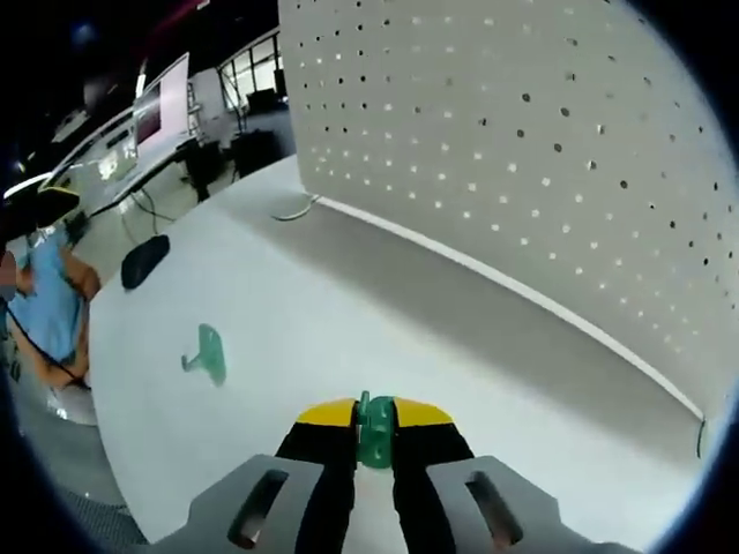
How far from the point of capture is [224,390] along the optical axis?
0.458ft

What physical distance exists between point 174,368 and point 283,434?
0.117m

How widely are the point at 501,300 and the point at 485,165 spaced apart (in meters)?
0.109

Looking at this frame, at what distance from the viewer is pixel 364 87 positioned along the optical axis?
15.3cm

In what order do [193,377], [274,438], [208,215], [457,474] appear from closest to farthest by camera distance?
[457,474] < [274,438] < [193,377] < [208,215]

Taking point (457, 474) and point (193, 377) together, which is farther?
point (193, 377)

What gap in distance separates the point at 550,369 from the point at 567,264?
0.263 feet

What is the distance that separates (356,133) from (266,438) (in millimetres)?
251

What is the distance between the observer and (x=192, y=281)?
0.706 feet

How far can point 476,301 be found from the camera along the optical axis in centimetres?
18.5

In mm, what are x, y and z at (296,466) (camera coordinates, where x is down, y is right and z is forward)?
(53, -23, 55)

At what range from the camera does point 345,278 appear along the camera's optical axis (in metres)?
0.208

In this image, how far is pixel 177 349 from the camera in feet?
0.522

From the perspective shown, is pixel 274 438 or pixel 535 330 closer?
pixel 274 438

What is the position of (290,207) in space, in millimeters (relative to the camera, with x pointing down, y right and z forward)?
(-103, -109, 295)

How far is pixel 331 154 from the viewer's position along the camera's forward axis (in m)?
0.229

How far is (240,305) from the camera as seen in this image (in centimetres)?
19.1

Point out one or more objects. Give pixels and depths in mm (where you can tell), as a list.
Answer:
- white pegboard mounting plate (543, 150): 108 mm
- dark computer mouse (143, 260)
- green hook assembly (373, 429)
